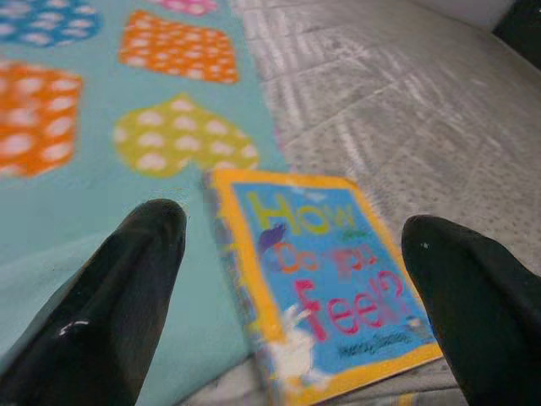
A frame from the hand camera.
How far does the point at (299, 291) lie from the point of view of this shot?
I'd estimate 0.237 m.
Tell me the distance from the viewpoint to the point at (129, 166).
Around 0.270 m.
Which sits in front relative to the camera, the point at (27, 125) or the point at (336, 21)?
The point at (27, 125) is nearer the lens.
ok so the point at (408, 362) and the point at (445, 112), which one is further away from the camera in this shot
The point at (445, 112), it's more distant.
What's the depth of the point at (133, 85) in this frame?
Depth: 0.340 m.
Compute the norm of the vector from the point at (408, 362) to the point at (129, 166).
About 0.249 m.
